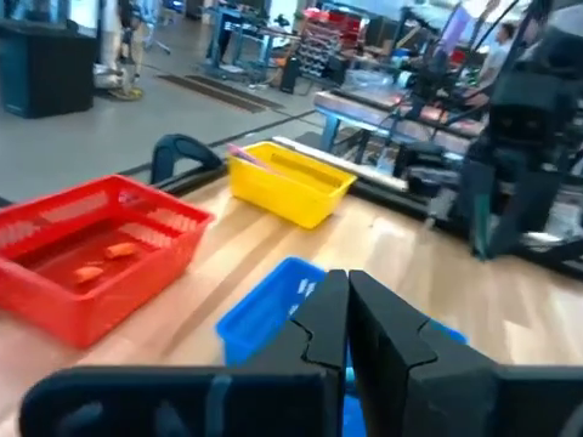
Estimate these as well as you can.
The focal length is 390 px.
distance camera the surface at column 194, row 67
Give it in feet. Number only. 17.0
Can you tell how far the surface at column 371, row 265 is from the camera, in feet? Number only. 1.5
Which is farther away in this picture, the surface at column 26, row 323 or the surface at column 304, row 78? surface at column 304, row 78
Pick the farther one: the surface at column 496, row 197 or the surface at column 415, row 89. surface at column 415, row 89
